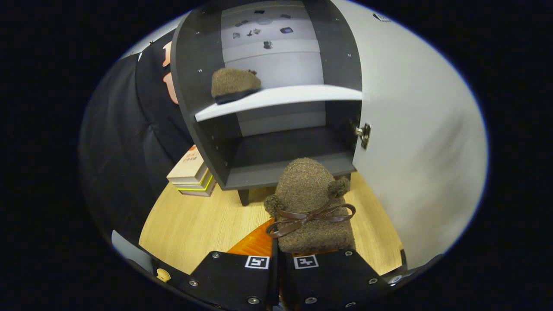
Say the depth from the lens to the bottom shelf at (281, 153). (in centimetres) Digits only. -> 38.7
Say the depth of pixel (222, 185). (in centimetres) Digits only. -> 30.5
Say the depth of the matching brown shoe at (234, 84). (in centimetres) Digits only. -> 22.8
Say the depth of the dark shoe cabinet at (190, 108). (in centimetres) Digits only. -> 21.0
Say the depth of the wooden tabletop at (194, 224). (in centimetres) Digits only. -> 33.1
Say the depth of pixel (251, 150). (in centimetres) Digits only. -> 43.2
